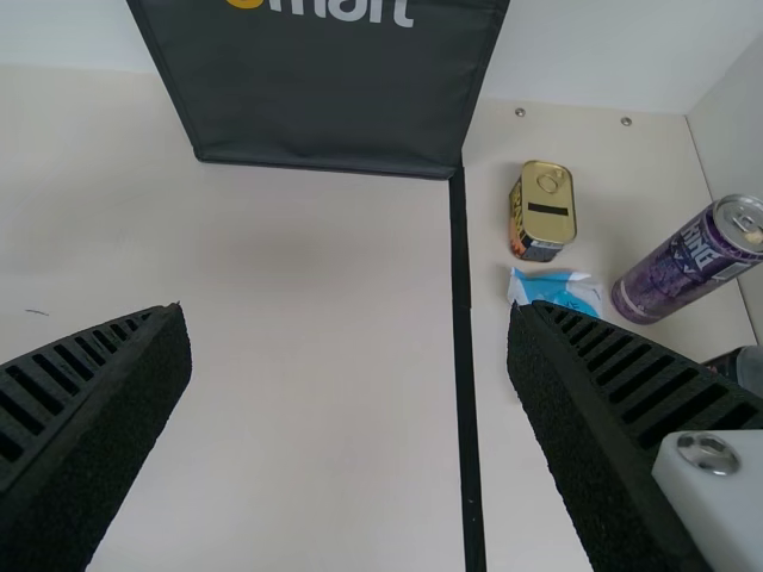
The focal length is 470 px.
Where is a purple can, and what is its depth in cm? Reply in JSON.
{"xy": [719, 244], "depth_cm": 35.4}
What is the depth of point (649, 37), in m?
0.52
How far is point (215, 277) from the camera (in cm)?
46.8
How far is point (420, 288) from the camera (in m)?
0.48
